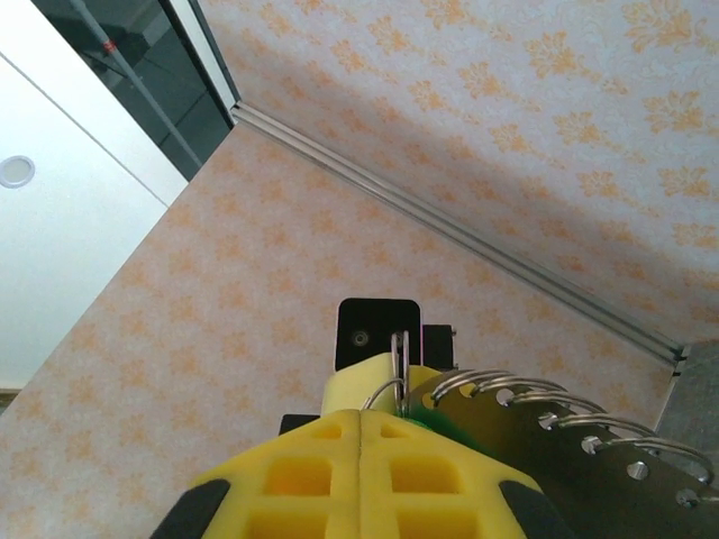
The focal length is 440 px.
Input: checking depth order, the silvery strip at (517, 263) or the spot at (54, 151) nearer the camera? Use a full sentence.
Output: Between the silvery strip at (517, 263) and the spot at (54, 151), the one that comes first in depth is the silvery strip at (517, 263).
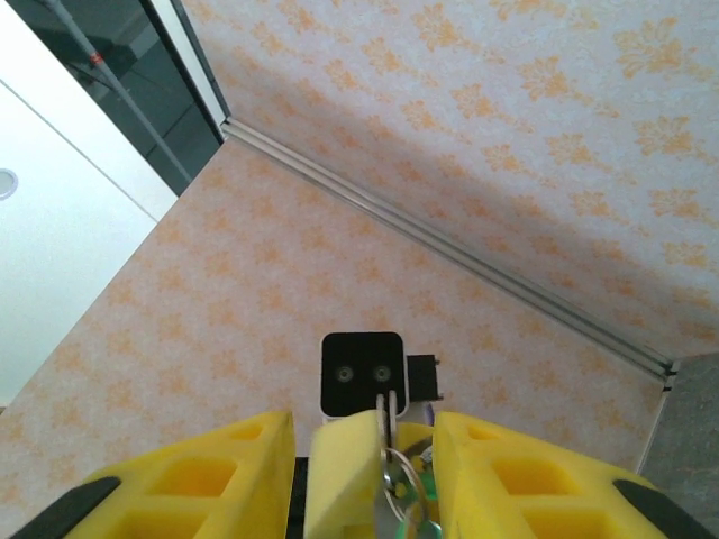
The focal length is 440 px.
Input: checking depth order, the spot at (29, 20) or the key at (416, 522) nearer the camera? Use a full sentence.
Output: Between the spot at (29, 20) and the key at (416, 522), the one that comes first in depth is the key at (416, 522).
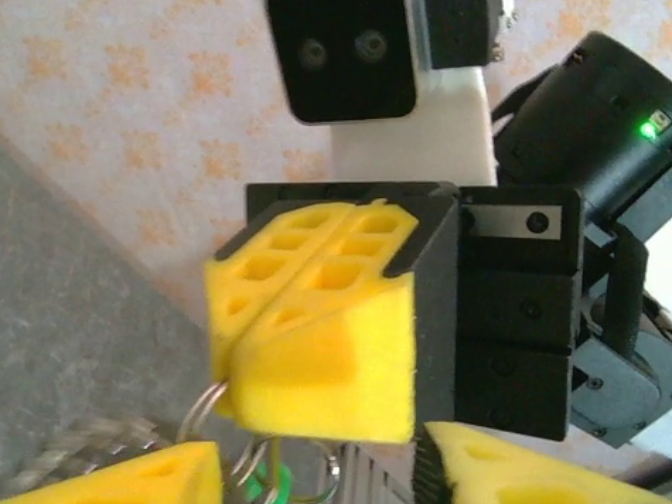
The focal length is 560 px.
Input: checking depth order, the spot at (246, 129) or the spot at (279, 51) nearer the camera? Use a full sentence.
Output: Between the spot at (246, 129) and the spot at (279, 51), the one that comes first in depth is the spot at (279, 51).
